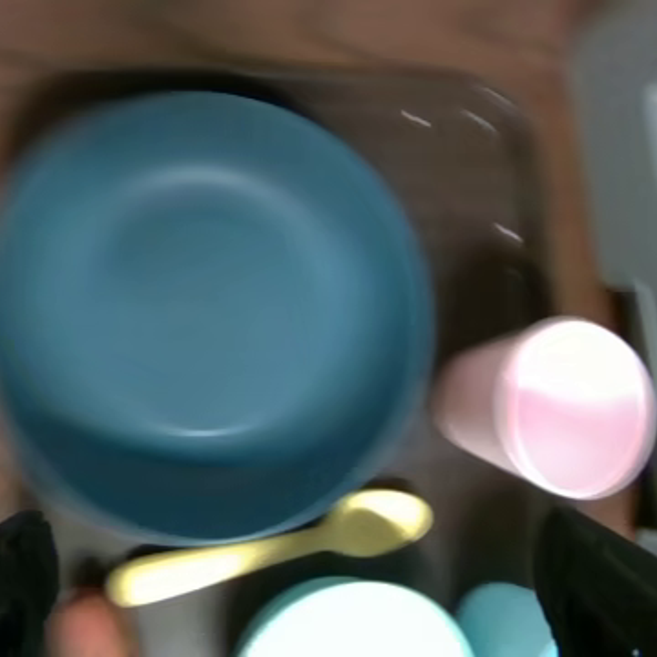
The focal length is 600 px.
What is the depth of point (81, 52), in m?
0.309
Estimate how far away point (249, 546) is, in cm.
29.6
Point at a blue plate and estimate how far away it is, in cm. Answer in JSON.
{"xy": [205, 291], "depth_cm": 31.0}
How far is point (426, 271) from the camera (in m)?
0.341
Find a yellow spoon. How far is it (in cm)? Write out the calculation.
Position in the image: (376, 521)
Edge pixels: (110, 577), (429, 511)
Size in the image = sqrt((429 - 110)^2 + (577 - 511)^2) = 326 px
Real size ≈ 16.5 cm
Distance = focal length * real size / size in the image = 600 * 16.5 / 326 = 30.4 cm
